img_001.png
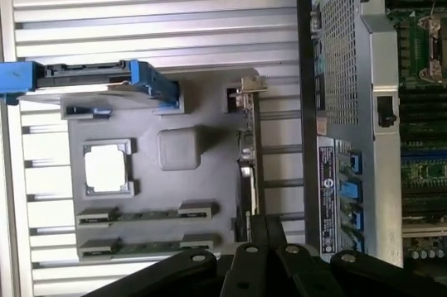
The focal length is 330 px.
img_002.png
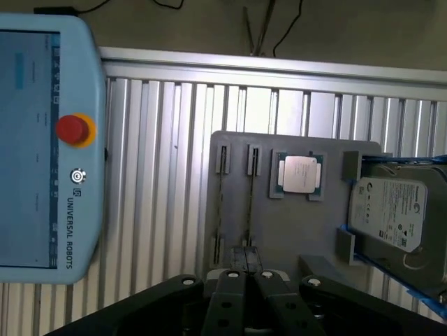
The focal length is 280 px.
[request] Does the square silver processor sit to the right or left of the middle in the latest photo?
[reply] right
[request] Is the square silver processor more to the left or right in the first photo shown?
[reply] left
